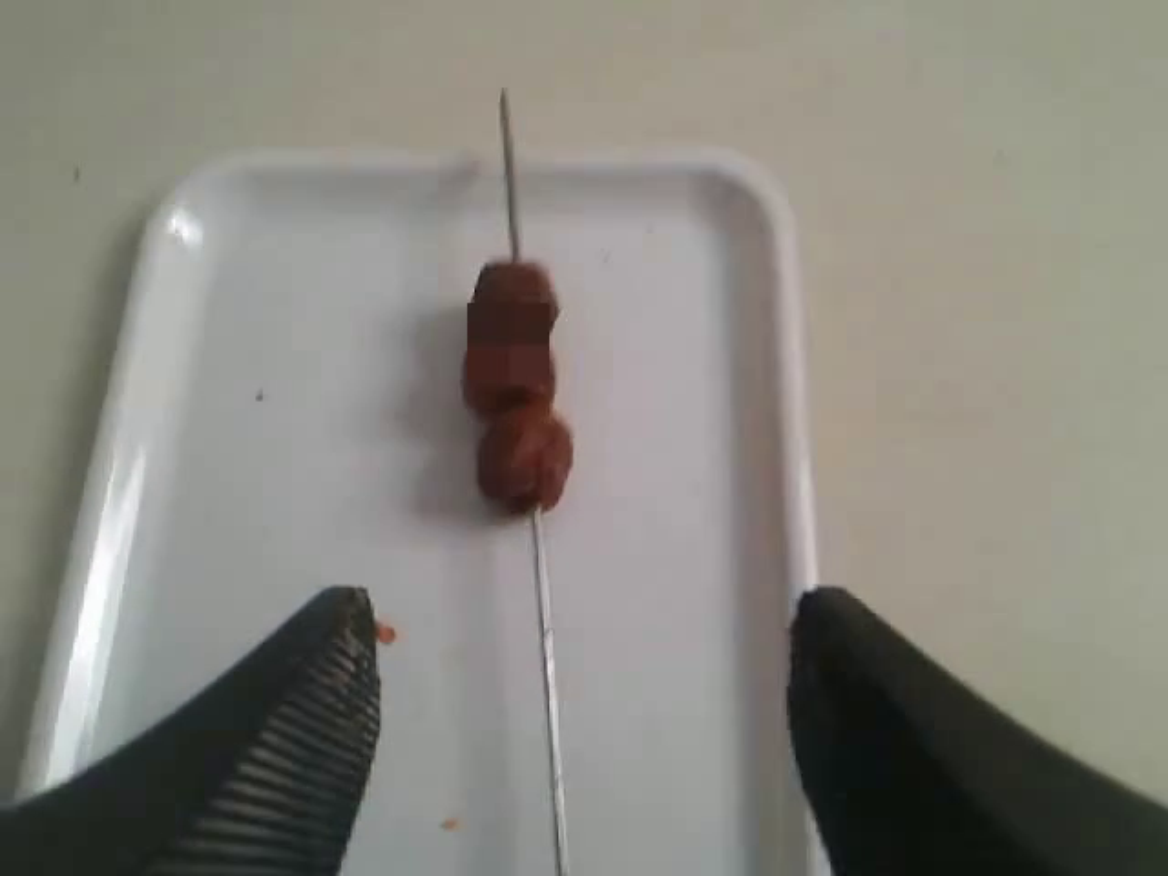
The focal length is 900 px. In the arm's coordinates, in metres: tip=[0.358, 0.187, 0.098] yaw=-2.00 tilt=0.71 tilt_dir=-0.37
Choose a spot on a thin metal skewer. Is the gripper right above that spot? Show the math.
Thin metal skewer: at (504, 104)
Going straight down, the gripper lands at: (599, 691)
Gap right in the picture ≈ -0.031 m
Gap up in the picture ≈ 0.178 m
Picture right, in the arm's axes = (cos(yaw), sin(yaw)) = (cos(-2.00), sin(-2.00)) = (-0.416, -0.909)
Picture up, in the arm's axes = (-sin(yaw), cos(yaw)) = (0.909, -0.416)
Move = gap right · picture right + gap up · picture up = -0.031 · (-0.416, -0.909) + 0.178 · (0.909, -0.416) = (0.175, -0.046) m
Target = tip + move = (0.358, 0.187) + (0.175, -0.046) = (0.533, 0.141) m
Distance to move = √(0.175² + (-0.046)²) = 0.181 m
Lined up (within 0.02 m)? 0.181 ≥ 0.02, so no
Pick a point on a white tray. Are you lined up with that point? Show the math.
White tray: at (285, 451)
Going straight down, the gripper lands at: (599, 691)
Gap right in the picture ≈ -0.088 m
Gap up in the picture ≈ 0.063 m
Picture right, in the arm's axes = (cos(yaw), sin(yaw)) = (cos(-2.00), sin(-2.00)) = (-0.416, -0.909)
Picture up, in the arm's axes = (-sin(yaw), cos(yaw)) = (0.909, -0.416)
Move = gap right · picture right + gap up · picture up = -0.088 · (-0.416, -0.909) + 0.063 · (0.909, -0.416) = (0.094, 0.054) m
Target = tip + move = (0.358, 0.187) + (0.094, 0.054) = (0.452, 0.241) m
Distance to move = √(0.094² + 0.054²) = 0.108 m
Lined up (within 0.02 m)? 0.108 ≥ 0.02, so no
